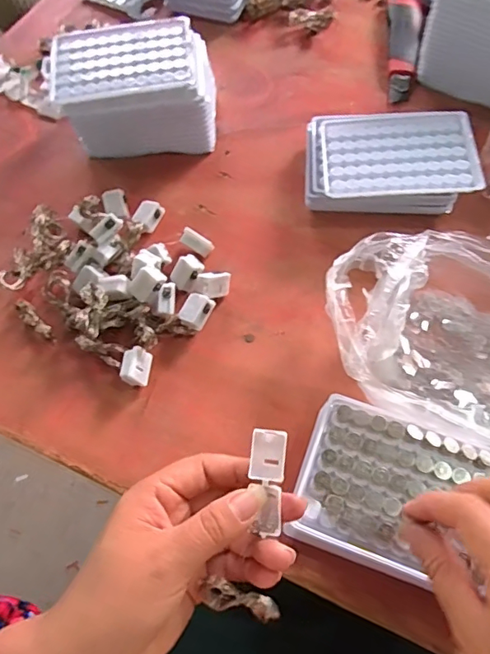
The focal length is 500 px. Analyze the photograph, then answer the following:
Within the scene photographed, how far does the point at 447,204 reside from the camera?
0.446 metres

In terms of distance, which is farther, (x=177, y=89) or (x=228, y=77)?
(x=228, y=77)

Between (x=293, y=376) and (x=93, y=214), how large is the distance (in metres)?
0.220

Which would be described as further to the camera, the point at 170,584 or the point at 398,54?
the point at 398,54

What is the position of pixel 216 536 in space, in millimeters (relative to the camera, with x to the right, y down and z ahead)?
(-15, 106, 250)

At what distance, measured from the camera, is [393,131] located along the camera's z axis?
1.477 ft

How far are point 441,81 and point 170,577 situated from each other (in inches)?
20.52

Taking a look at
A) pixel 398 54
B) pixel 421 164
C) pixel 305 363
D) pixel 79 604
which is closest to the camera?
pixel 79 604

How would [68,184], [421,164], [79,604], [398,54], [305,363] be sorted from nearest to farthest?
[79,604]
[305,363]
[421,164]
[68,184]
[398,54]

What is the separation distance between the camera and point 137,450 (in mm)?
367

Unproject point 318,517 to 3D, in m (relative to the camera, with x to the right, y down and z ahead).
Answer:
(0.047, 0.121, 0.314)

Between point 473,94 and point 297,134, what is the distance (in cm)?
17.9

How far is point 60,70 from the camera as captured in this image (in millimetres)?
465

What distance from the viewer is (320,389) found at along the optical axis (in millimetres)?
378

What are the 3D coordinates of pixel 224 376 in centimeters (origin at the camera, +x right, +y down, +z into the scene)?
(-1.6, 3.9, 38.7)

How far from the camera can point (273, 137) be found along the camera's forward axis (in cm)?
50.6

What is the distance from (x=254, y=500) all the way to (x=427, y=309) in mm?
228

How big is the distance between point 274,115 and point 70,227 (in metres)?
0.240

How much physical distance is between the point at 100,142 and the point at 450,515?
1.411 ft

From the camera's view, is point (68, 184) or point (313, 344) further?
point (68, 184)

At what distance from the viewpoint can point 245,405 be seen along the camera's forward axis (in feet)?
1.227

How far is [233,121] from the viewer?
20.53 inches

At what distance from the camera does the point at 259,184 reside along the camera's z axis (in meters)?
0.480
